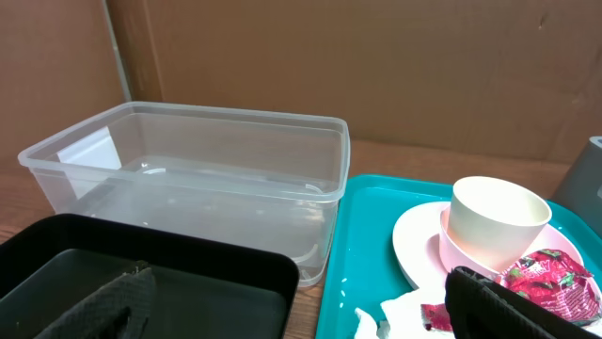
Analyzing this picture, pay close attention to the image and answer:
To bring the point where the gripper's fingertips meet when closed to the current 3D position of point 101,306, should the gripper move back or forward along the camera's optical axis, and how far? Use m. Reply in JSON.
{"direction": "back", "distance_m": 0.025}

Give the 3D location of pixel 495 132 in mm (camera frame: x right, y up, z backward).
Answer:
(351, 70, -551)

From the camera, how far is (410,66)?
53.2 centimetres

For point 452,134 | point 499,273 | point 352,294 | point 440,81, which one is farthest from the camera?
point 452,134

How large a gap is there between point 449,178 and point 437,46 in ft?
0.72

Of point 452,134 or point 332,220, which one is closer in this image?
point 332,220

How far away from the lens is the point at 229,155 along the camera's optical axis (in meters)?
0.46

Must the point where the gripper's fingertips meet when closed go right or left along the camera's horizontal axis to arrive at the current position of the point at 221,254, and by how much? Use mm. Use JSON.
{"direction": "left", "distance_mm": 74}

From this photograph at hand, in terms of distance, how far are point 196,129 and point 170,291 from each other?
0.25m

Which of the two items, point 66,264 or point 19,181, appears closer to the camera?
point 66,264

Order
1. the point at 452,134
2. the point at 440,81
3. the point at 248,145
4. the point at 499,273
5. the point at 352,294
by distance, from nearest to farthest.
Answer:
the point at 499,273 < the point at 352,294 < the point at 248,145 < the point at 440,81 < the point at 452,134

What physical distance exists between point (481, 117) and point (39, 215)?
695mm

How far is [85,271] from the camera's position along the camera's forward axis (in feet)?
0.99

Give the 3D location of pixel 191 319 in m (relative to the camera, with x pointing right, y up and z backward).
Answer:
(-0.095, -0.128, -0.261)

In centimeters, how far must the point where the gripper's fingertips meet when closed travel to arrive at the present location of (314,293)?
21.4

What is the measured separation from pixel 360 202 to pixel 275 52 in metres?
0.34

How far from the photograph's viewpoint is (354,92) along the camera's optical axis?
57.7 cm

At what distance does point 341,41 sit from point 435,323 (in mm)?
464

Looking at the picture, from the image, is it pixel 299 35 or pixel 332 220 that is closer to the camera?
pixel 332 220

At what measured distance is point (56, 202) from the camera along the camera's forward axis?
1.158ft

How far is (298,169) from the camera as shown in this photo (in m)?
0.44

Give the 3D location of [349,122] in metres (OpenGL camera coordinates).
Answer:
(0.094, 0.095, -0.609)

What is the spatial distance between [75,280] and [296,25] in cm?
48.9

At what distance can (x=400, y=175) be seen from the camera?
0.49m

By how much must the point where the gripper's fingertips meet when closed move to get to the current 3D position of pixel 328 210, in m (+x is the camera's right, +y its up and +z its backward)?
(0.025, -0.002, -0.179)

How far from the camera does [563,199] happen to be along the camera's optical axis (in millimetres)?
410

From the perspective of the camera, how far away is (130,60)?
2.178ft
